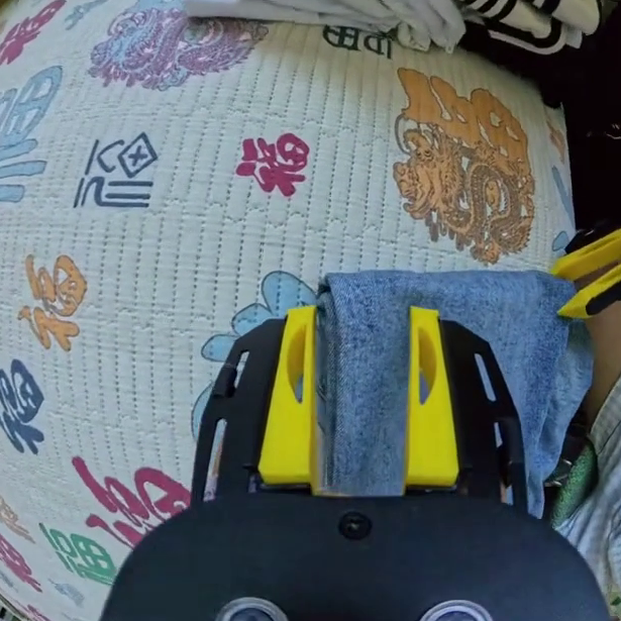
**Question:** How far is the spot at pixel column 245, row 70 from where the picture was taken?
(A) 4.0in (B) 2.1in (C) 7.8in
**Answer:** C

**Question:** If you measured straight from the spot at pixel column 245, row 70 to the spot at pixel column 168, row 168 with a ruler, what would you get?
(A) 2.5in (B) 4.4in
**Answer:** B

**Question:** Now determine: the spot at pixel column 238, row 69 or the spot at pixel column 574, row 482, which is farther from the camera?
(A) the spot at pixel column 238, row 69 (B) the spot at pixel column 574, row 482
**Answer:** B

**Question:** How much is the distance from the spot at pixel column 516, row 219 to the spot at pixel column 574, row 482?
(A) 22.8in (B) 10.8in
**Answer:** A

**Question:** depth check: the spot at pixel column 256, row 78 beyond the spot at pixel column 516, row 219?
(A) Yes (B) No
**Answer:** B

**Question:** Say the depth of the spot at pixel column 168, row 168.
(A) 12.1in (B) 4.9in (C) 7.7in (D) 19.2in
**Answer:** C

